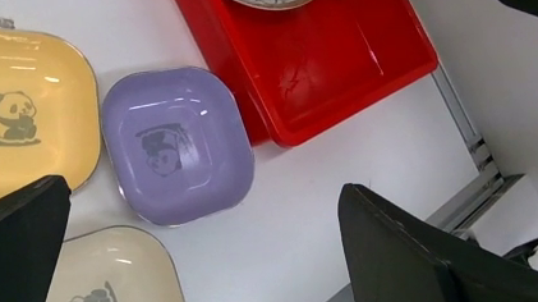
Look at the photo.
Query: Suppose the lavender plate at (179, 151) gets nudged to the left in the picture; would it end up more centred? Return JSON.
Result: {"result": "no"}
Query: If the lavender plate at (179, 151) were pushed sideways toward the image's nearest edge, would it go right or left? Return JSON.
Result: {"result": "left"}
